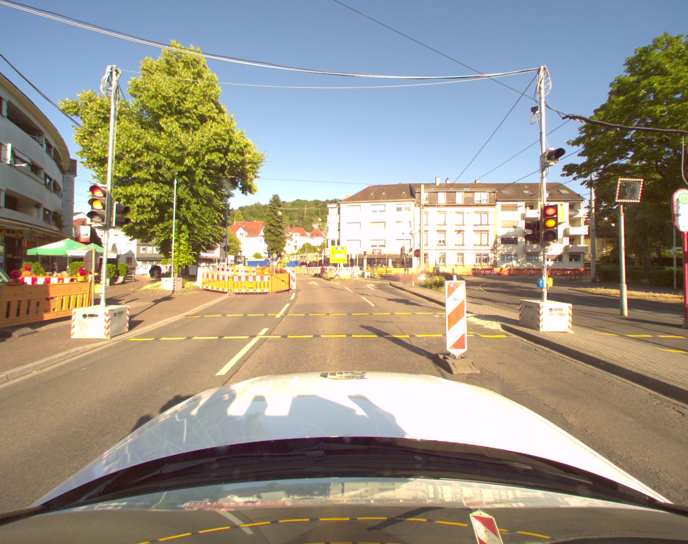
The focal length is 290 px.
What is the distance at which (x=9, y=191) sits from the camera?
673 inches

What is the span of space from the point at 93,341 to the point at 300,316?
4.73 metres

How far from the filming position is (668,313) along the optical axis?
10185 mm

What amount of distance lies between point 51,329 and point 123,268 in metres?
17.1

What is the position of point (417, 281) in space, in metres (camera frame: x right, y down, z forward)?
(5.48, 0.66, 21.52)

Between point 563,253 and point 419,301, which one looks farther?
point 563,253

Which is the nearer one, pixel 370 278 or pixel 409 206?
pixel 370 278

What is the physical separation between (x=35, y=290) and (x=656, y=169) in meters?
25.5

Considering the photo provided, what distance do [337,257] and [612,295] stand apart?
67.3ft

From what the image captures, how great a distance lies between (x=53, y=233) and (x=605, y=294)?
3594cm

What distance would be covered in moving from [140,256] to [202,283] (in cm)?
5622

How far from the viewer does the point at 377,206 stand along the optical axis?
160ft

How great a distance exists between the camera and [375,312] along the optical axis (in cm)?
930

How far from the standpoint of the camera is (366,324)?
7.30m

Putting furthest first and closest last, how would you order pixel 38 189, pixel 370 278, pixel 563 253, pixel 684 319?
pixel 563 253
pixel 370 278
pixel 38 189
pixel 684 319

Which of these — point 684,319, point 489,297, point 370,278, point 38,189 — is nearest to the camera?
point 684,319

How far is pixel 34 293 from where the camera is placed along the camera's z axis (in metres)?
6.77

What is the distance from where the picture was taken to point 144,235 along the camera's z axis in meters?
17.4

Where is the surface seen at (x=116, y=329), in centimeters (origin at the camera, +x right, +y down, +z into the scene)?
(-508, 126, 635)

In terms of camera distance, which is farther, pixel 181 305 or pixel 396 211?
pixel 396 211

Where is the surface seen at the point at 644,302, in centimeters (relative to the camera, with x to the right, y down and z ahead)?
(1331, 131, 1294)

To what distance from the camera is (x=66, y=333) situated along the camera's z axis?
643 cm

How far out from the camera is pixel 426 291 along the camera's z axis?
15502mm
